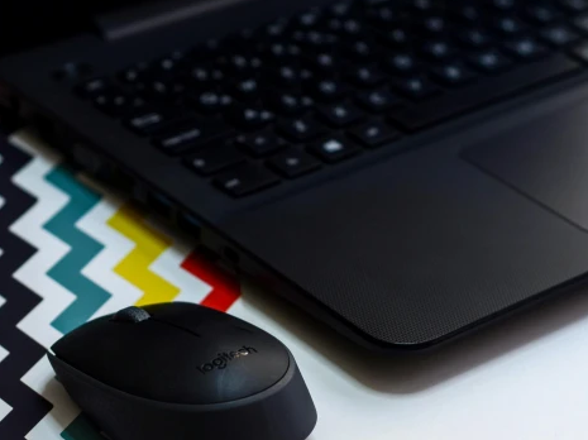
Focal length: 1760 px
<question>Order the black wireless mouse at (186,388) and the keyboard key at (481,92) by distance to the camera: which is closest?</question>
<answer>the black wireless mouse</answer>
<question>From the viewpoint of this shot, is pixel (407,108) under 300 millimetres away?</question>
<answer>nope</answer>
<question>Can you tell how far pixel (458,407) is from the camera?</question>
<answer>61.6 centimetres</answer>
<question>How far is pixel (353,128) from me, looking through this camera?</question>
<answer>70.3 centimetres</answer>
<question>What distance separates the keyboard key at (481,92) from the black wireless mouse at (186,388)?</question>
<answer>23.1 centimetres</answer>
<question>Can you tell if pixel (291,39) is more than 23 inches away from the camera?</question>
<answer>yep</answer>
